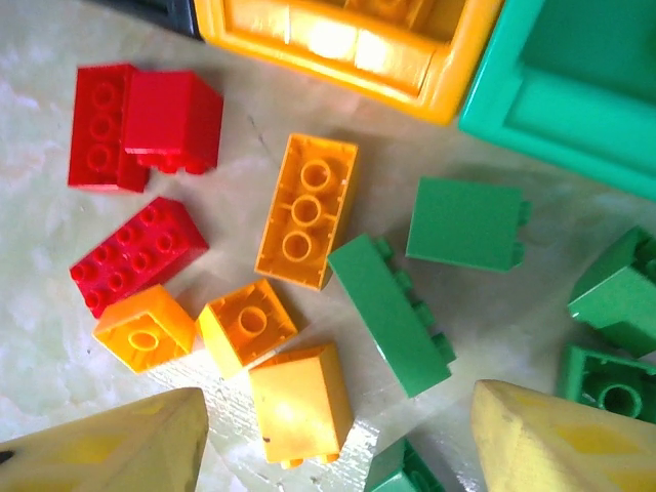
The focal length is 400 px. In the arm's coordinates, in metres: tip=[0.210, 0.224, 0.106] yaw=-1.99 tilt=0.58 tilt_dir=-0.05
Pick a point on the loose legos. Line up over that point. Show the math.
Loose legos: pixel (305, 210)
Spot straight below the gripper: (375, 356)
Offset right in the image ≈ -0.031 m
Offset up in the image ≈ 0.062 m
Image right, in the arm's axes = (cos(yaw), sin(yaw)) = (cos(-1.99), sin(-1.99)) = (-0.407, -0.913)
Image up, in the arm's axes = (-sin(yaw), cos(yaw)) = (0.913, -0.407)
Move = offset right × image right + offset up × image up = -0.031 × (-0.407, -0.913) + 0.062 × (0.913, -0.407) = (0.069, 0.003) m
Target = tip + move = (0.210, 0.224) + (0.069, 0.003) = (0.279, 0.227) m
Length of the move = √(0.069² + 0.003²) = 0.069 m
Lined up before moving (within 0.02 m)? 0.069 ≥ 0.02, so no
